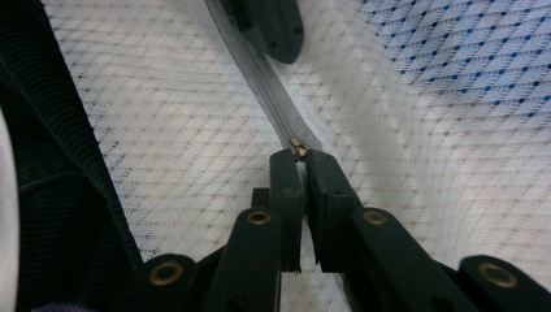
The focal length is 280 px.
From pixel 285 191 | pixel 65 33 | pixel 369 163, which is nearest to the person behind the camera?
pixel 285 191

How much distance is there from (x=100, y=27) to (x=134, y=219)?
87mm

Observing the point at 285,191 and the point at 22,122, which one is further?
the point at 22,122

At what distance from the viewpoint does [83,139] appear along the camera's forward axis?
0.12m

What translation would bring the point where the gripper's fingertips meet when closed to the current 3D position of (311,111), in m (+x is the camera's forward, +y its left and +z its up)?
(-0.008, -0.005, 0.025)

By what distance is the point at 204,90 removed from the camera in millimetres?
117

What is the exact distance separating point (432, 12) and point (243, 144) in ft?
0.32

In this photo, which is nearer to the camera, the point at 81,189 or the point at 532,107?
the point at 532,107

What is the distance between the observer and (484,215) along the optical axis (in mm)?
116

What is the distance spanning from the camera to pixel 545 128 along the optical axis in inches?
4.18

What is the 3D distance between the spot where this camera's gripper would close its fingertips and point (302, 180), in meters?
0.02

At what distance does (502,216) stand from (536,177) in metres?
0.02

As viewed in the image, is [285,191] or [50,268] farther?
[50,268]

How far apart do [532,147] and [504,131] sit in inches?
0.42

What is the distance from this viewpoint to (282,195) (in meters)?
0.08

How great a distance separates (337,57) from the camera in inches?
4.66

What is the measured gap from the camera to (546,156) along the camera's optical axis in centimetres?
10.8

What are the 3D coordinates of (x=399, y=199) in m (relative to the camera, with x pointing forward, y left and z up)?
(0.110, -0.049, -0.017)

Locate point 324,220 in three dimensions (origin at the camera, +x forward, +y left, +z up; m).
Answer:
(0.076, -0.013, -0.017)

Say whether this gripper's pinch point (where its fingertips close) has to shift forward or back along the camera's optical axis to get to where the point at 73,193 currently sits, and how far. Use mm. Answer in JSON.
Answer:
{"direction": "forward", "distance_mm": 34}

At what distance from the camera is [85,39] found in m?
0.12

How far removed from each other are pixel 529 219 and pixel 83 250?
20.2cm

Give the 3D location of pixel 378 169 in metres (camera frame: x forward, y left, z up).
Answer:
(0.104, -0.039, -0.005)

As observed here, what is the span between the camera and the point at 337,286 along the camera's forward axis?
0.10 meters

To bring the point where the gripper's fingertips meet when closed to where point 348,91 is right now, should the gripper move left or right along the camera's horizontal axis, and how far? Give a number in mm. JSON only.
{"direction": "right", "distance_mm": 22}

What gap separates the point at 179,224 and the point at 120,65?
7.8cm

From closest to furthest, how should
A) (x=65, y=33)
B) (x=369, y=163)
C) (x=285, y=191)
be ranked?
(x=285, y=191), (x=369, y=163), (x=65, y=33)
